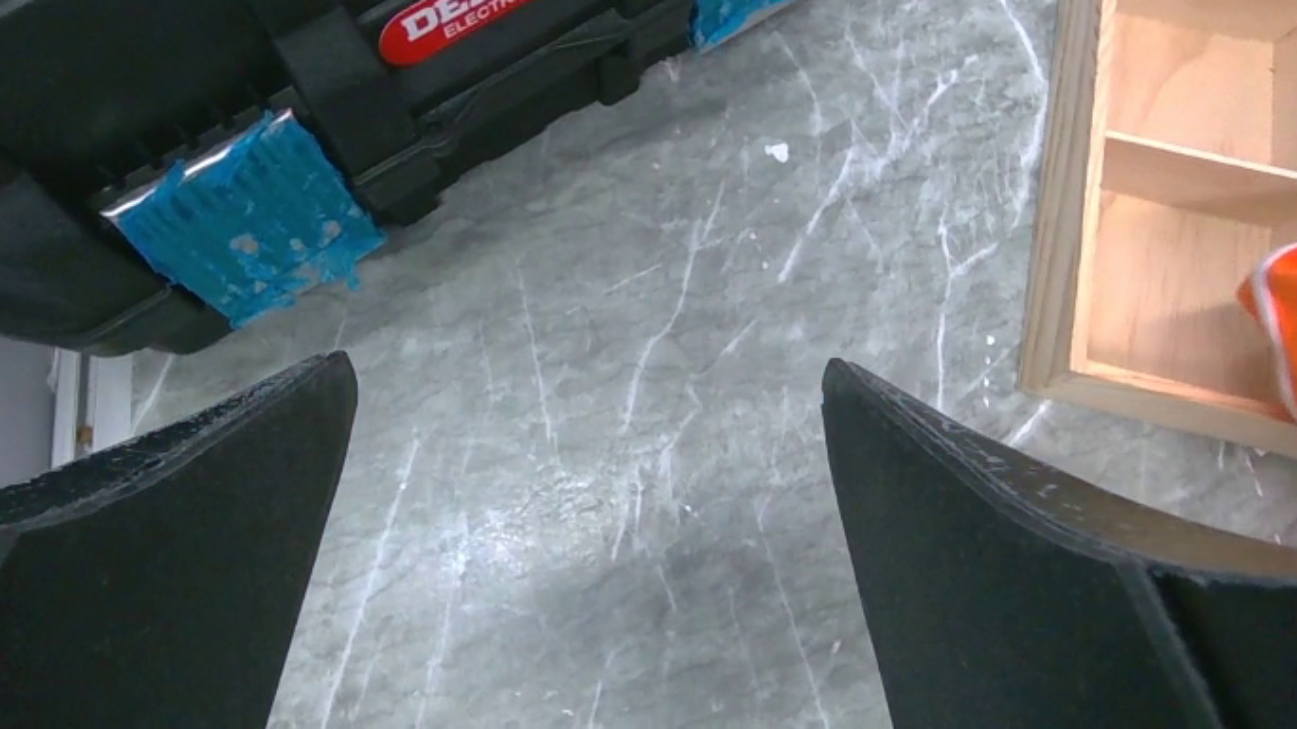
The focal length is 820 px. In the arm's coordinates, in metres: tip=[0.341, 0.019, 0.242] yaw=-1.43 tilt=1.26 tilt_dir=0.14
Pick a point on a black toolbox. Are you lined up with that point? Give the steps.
Black toolbox: pixel (292, 27)
Spot straight below the gripper: (609, 505)
Offset right in the picture ≈ -0.090 m
Offset up in the picture ≈ 0.116 m
Picture right, in the arm's axes = (cos(yaw), sin(yaw)) = (cos(-1.43), sin(-1.43)) = (0.140, -0.990)
Picture up, in the arm's axes = (-sin(yaw), cos(yaw)) = (0.990, 0.140)
Move = offset right * picture right + offset up * picture up = -0.090 * (0.140, -0.990) + 0.116 * (0.990, 0.140) = (0.102, 0.105) m
New position = tip + move = (0.341, 0.019) + (0.102, 0.105) = (0.443, 0.124) m
Distance to move = sqrt(0.102^2 + 0.105^2) = 0.146 m
Lined up (within 0.02 m)? 0.146 >= 0.02, so no
